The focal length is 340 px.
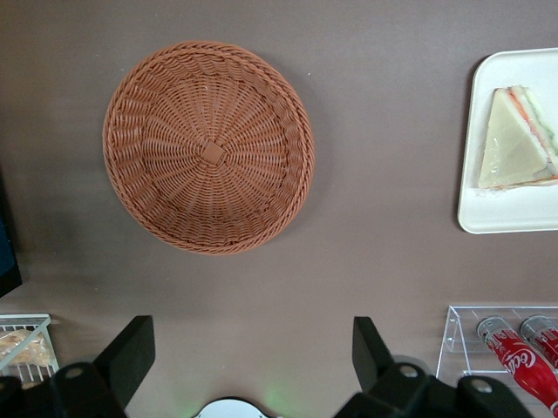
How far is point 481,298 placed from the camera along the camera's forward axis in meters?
0.587

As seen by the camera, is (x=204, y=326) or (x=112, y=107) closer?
(x=112, y=107)

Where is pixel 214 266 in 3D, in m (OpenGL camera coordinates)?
(-0.116, -0.090, -0.582)

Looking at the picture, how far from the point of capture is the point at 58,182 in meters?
0.540

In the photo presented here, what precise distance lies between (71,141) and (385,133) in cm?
47.9

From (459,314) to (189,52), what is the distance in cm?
60.6

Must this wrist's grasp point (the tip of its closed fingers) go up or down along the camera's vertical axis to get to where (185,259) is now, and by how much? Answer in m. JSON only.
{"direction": "down", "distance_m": 0.027}

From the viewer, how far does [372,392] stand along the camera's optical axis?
0.094 m

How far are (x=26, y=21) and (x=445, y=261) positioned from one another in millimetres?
721

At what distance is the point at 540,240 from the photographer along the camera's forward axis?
0.549m

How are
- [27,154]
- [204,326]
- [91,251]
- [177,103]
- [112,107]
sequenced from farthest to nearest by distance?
[204,326], [91,251], [27,154], [177,103], [112,107]

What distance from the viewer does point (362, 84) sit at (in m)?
0.478

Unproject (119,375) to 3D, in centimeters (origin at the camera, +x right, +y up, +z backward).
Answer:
(-5.6, -5.7, -11.7)

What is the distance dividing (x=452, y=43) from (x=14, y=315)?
86.1cm

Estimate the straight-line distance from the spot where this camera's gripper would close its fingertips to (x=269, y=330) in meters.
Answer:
0.488

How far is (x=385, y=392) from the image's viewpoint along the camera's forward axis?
0.095 metres

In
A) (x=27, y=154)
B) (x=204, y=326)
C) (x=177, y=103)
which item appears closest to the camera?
(x=177, y=103)

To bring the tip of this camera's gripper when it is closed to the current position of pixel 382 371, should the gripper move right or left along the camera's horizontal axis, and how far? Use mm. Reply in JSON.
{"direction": "right", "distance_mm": 45}

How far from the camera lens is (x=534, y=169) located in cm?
41.6

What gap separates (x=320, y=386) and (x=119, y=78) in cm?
64.5

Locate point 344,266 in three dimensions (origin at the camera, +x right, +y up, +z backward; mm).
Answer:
(108, -89, -574)

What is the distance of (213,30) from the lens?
46.1cm

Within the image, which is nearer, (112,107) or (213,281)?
(112,107)

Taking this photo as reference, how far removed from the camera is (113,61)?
478mm

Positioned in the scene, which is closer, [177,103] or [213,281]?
[177,103]

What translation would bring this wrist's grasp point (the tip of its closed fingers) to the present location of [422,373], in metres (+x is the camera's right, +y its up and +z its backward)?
(0.056, 0.003, 0.060)

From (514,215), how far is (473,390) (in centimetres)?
54.2
